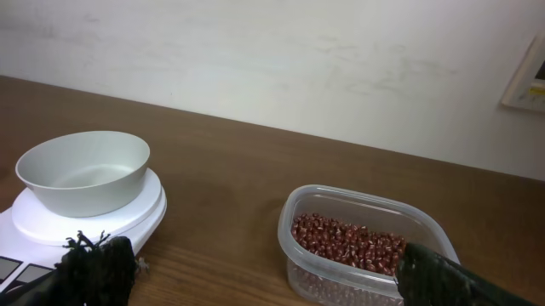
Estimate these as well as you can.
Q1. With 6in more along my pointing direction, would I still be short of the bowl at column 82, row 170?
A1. Yep.

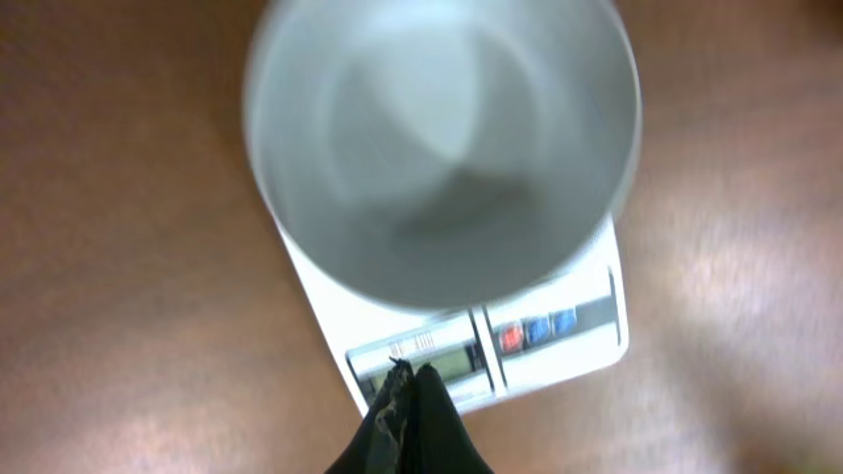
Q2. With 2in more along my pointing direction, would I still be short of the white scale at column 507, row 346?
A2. Yep.

